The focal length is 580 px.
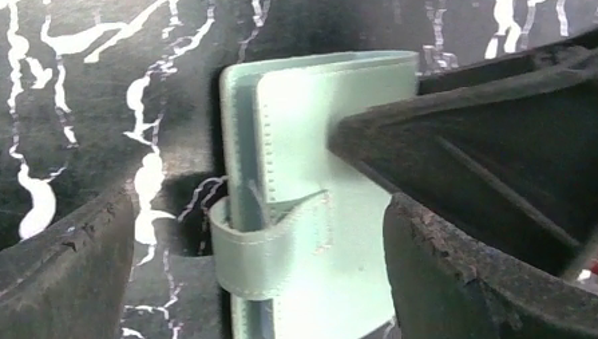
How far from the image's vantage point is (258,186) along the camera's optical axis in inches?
7.18

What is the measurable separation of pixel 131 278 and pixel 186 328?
3.0 centimetres

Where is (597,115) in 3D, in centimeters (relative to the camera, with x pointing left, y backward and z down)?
(-7.2, -14.4, -1.3)

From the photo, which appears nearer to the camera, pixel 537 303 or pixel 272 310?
pixel 537 303

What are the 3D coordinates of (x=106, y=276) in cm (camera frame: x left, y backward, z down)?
(4.2, -12.5, 2.3)

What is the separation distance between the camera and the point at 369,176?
0.18 meters

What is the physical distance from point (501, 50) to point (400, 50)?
0.221ft

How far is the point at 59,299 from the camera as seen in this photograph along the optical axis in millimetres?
97

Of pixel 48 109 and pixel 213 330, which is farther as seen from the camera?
pixel 213 330

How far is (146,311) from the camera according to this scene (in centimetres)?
18.8

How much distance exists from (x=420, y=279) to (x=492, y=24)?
179mm

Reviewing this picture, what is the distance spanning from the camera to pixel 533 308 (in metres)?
0.08

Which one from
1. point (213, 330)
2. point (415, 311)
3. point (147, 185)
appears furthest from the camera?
point (213, 330)

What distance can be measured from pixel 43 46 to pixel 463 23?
175 mm

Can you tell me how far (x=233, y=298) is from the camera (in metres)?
0.20

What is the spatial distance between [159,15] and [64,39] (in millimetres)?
29

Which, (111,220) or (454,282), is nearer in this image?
(454,282)

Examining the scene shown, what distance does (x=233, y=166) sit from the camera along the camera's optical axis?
0.18m

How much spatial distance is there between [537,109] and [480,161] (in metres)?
0.02

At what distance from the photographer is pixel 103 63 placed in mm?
160

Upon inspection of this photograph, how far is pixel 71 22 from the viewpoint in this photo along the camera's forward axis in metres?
0.15

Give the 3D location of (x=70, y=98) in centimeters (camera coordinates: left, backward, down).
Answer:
(6.4, -15.6, -2.0)

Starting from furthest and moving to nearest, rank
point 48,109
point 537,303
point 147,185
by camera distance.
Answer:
point 147,185 > point 48,109 > point 537,303
